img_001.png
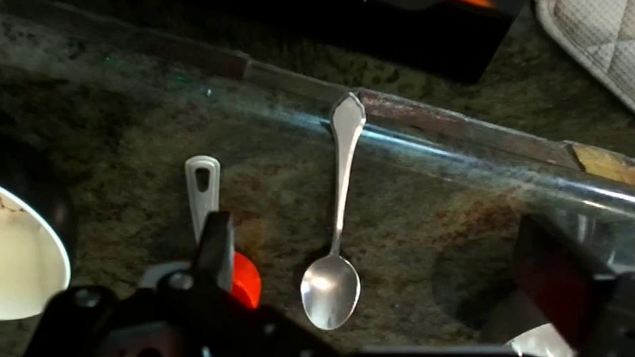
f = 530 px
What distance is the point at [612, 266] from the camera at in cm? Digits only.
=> 35.6
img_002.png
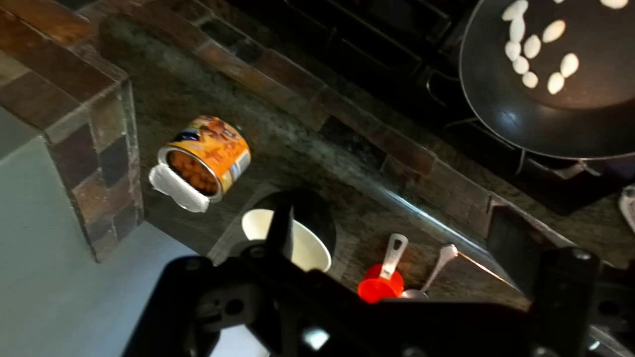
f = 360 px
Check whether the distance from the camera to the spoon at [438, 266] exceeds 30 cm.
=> Yes
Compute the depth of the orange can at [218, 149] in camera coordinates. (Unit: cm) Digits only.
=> 39.5
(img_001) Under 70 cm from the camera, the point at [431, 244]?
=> Yes
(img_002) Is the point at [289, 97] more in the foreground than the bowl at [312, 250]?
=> No
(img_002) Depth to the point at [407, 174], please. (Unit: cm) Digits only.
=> 50.3
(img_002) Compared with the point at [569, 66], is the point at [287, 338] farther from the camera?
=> No
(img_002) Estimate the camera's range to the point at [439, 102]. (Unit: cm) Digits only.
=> 45.8
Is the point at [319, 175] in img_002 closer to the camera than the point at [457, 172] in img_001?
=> No
